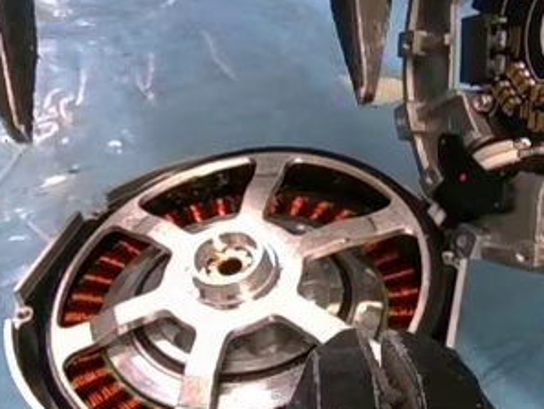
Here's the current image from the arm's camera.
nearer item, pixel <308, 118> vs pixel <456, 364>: Pixel <456, 364>.
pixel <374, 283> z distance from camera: 15 centimeters.
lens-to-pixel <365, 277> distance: 15 centimeters.
